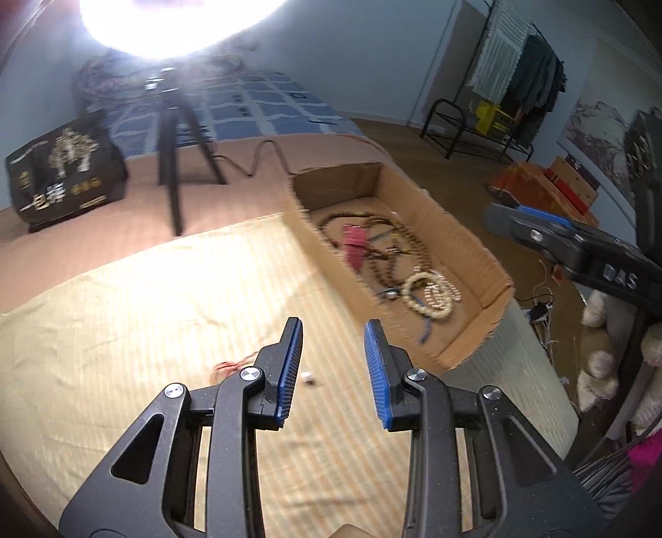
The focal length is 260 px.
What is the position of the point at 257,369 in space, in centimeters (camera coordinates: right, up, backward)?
(-2.5, -3.7, -7.9)

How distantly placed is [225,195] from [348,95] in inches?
62.53

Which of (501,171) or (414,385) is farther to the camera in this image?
(501,171)

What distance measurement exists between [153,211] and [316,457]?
0.353 m

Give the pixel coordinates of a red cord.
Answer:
[230, 365]

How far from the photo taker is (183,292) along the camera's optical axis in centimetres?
22.7

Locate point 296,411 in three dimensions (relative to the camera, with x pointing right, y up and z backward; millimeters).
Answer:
(-29, -124, -184)

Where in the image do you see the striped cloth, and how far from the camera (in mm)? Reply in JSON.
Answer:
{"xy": [145, 297], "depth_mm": 209}

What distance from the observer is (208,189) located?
34.1cm

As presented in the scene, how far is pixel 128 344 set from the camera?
0.573 ft

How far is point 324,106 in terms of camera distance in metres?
0.756

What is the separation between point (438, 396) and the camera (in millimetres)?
66

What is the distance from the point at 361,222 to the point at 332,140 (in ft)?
0.938

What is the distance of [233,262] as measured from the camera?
0.264 metres

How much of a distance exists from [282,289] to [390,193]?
218 millimetres

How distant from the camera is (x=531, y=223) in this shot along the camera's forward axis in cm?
10.5

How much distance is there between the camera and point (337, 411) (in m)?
0.190

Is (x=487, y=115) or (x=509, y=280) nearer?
(x=509, y=280)

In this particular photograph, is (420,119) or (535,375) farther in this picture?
(420,119)
